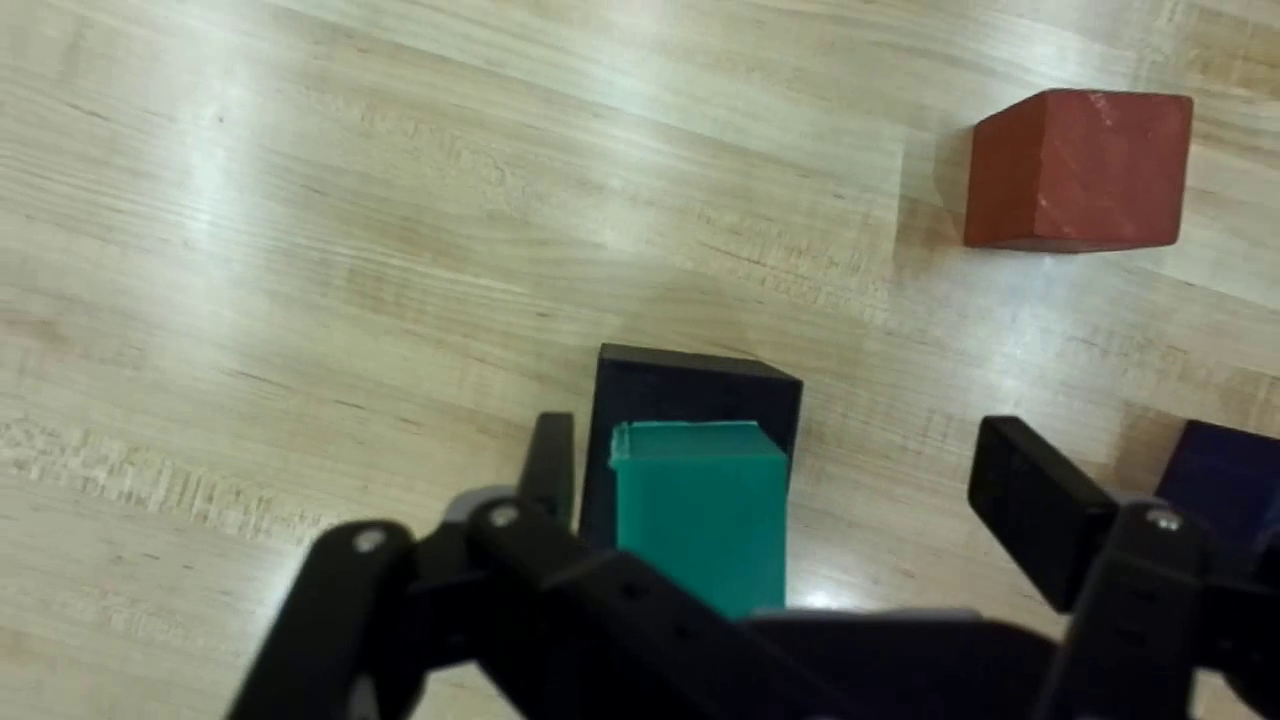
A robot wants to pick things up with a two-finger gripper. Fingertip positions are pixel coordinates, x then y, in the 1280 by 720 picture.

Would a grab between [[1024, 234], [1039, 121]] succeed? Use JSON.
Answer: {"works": false, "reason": "too_narrow"}

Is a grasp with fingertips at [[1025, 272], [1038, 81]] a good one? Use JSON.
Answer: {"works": true}

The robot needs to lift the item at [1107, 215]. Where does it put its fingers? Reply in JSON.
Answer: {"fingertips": [[1020, 281], [1083, 72]]}

